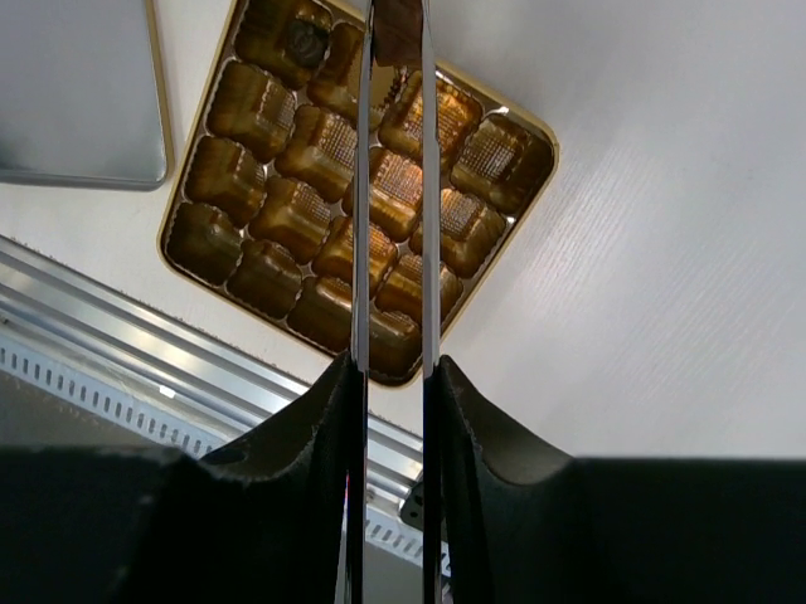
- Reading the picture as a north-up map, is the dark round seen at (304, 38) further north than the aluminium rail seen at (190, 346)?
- yes
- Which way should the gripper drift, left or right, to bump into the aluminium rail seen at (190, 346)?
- left
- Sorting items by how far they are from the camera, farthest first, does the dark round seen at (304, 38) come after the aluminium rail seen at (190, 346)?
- yes
